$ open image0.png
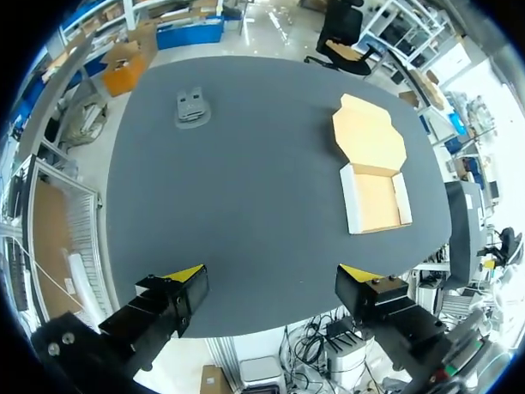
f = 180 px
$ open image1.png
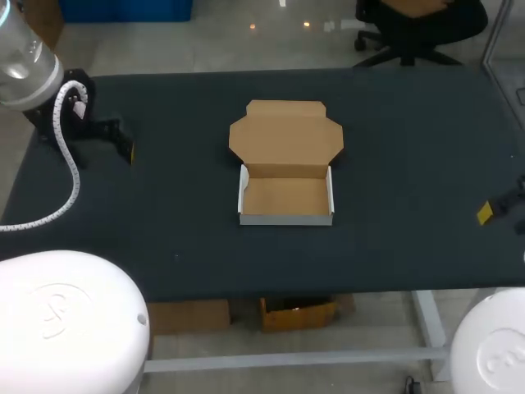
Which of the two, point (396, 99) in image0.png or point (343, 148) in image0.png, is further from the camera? point (396, 99) in image0.png
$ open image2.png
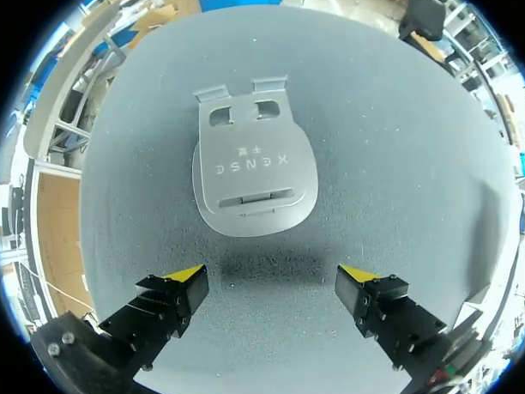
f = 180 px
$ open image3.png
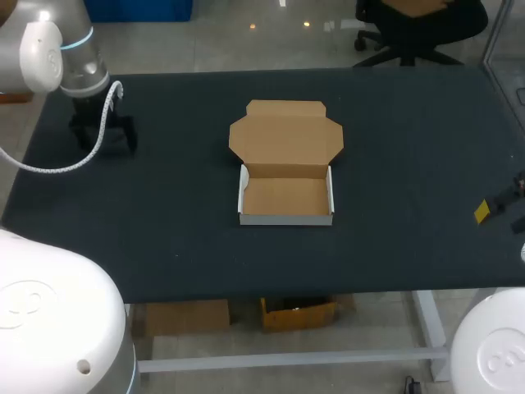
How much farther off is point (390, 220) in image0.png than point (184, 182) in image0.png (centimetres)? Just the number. 6.9
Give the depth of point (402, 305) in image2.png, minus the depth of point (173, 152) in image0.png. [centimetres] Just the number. -27.3
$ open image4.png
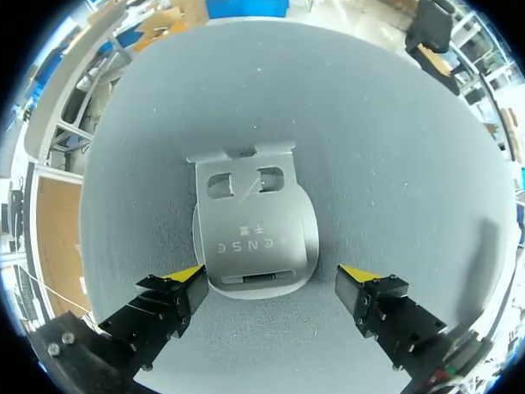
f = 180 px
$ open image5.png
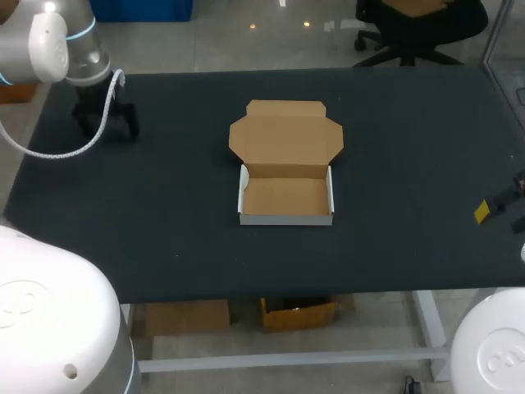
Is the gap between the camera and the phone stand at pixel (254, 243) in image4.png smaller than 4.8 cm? No.
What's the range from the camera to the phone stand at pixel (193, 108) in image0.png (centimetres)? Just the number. 33.5
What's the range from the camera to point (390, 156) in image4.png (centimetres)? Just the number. 12.5
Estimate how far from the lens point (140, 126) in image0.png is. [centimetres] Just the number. 32.1
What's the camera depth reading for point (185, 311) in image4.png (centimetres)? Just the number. 7.0
